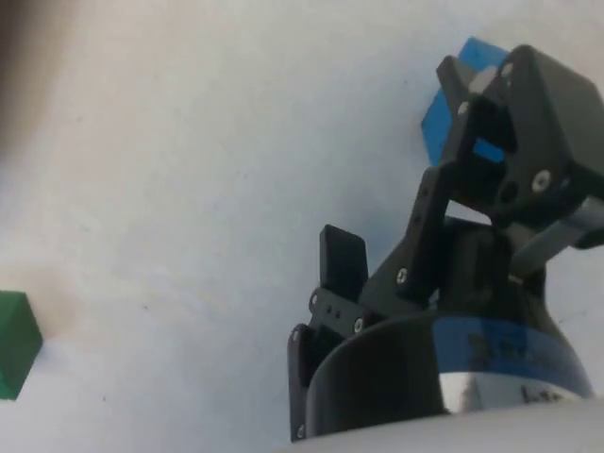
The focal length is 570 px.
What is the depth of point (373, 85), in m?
0.289
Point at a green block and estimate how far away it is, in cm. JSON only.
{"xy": [14, 344], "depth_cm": 36.9}
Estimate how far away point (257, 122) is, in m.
0.303
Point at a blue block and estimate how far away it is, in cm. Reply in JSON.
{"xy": [437, 125], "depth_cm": 28.3}
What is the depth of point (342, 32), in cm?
27.4
